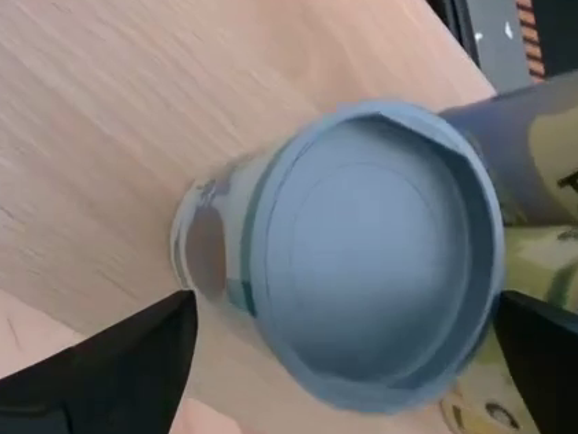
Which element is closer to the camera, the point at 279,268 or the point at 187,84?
the point at 279,268

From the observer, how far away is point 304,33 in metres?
0.181

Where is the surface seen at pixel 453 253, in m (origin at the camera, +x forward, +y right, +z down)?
(0.104, 0.039, 0.009)

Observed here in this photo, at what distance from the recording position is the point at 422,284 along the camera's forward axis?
0.332ft

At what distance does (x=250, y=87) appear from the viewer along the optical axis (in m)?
0.170

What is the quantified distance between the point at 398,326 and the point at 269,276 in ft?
0.109

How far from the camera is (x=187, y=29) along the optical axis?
0.161 m

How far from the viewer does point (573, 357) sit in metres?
0.077

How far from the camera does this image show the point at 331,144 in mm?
92

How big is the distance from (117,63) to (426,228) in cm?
11.4

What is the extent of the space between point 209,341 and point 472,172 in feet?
0.355

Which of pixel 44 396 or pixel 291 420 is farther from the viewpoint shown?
pixel 291 420

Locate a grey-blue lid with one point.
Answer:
(364, 268)

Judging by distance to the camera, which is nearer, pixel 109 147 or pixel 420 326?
pixel 420 326

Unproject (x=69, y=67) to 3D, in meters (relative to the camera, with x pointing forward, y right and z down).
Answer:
(0.145, -0.069, -0.047)

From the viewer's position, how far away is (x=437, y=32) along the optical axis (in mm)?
211

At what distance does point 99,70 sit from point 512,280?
0.464ft

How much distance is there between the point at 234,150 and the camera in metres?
0.167
